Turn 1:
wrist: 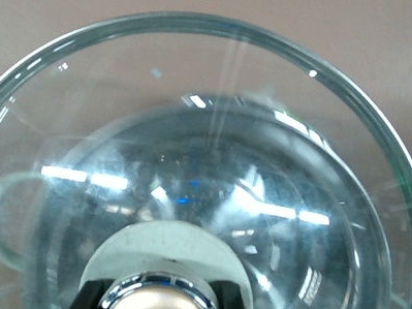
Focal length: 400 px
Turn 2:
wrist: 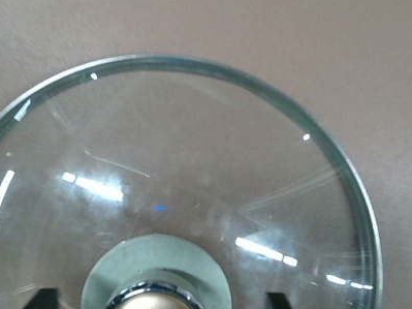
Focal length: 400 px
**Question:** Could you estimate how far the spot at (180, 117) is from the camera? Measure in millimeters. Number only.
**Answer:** 214

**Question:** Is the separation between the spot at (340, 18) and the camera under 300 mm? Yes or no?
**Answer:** Yes

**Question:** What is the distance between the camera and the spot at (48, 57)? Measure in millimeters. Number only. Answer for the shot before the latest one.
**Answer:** 183

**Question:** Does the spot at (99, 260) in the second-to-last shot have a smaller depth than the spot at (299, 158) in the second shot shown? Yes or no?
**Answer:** Yes

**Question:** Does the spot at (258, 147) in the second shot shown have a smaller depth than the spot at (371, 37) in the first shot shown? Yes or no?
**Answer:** Yes

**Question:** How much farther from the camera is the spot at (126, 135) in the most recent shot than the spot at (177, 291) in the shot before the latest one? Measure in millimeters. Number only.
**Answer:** 81

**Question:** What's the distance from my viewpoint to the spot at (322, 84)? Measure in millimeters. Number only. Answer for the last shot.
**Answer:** 220

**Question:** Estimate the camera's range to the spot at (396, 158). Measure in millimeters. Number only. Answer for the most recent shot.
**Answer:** 225

